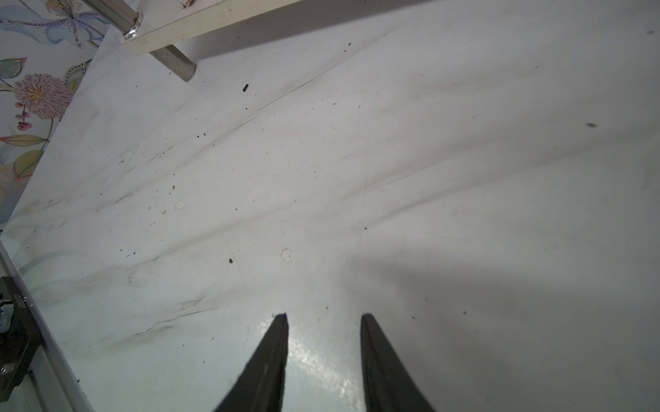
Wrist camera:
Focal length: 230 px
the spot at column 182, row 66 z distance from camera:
0.28 meters.
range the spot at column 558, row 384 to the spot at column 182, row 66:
0.39 meters.
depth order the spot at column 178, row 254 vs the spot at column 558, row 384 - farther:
The spot at column 178, row 254.
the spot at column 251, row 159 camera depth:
0.20 meters.
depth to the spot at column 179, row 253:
0.21 meters.
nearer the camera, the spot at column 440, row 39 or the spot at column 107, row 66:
The spot at column 440, row 39.
